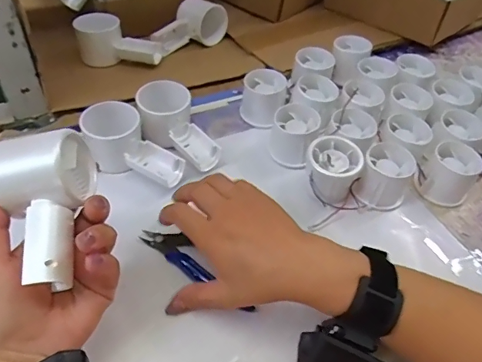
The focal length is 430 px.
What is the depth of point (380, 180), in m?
0.433
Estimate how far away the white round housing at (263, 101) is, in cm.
52.8
